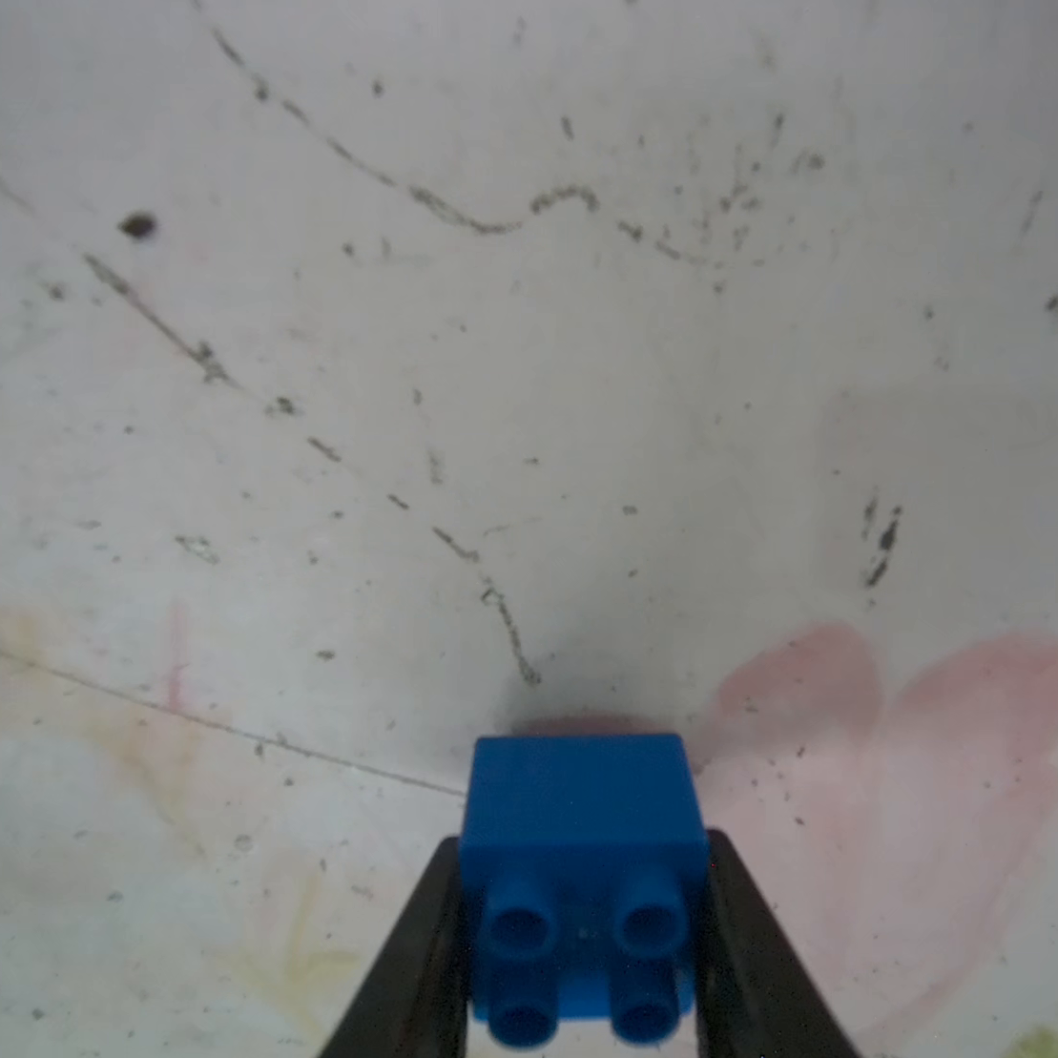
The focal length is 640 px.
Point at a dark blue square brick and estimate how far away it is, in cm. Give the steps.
Position in the image: (585, 842)
Edges: (463, 893), (702, 888)
Span in the image = sqrt((702 - 463)^2 + (893 - 888)^2) = 239 px
True span: about 3.1 cm
Distance = focal length * true span / span in the image = 640 * 3.1 / 239 = 8.3 cm
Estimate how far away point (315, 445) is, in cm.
8.9
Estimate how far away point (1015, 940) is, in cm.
13.1
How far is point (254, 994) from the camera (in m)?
0.123
